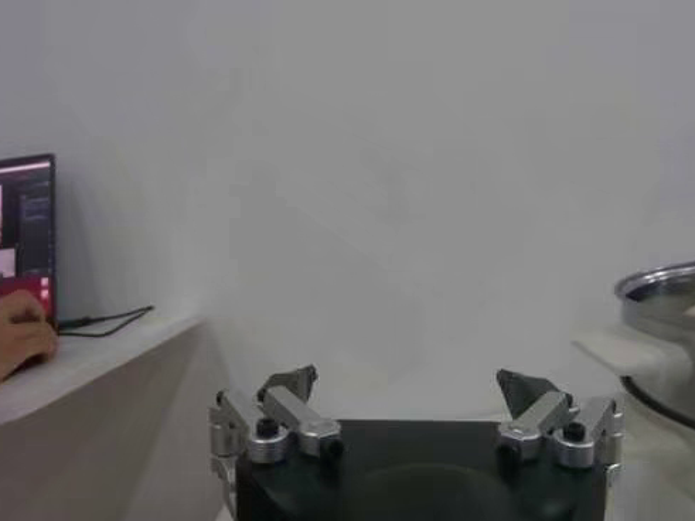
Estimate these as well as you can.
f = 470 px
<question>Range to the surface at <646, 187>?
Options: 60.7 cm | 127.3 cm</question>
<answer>60.7 cm</answer>
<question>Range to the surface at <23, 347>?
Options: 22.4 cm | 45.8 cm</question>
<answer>45.8 cm</answer>
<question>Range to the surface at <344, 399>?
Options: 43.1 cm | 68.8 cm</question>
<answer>68.8 cm</answer>
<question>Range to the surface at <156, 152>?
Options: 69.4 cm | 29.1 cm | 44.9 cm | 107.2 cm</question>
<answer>69.4 cm</answer>
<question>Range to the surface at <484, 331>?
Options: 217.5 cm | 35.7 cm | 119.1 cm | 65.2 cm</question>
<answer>65.2 cm</answer>
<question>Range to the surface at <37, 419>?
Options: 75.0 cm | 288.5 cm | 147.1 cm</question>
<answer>75.0 cm</answer>
